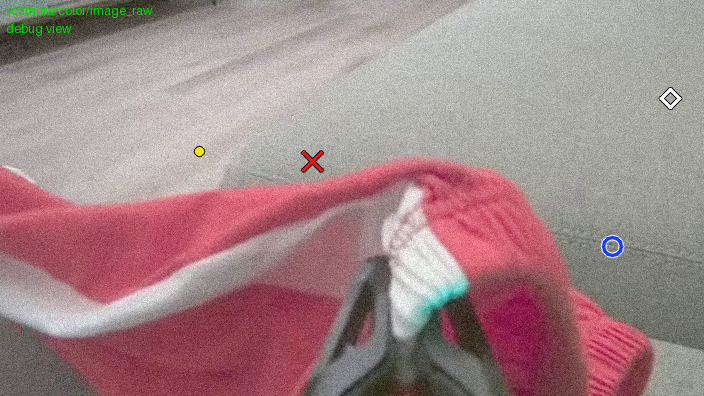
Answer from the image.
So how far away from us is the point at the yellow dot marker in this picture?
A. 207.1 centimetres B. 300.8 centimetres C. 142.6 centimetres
C
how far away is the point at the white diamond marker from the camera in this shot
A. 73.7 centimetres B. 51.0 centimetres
B
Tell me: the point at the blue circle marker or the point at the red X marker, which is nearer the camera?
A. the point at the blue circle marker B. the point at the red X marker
A
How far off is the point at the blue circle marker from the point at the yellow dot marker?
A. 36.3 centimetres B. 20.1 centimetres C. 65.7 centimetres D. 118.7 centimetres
D
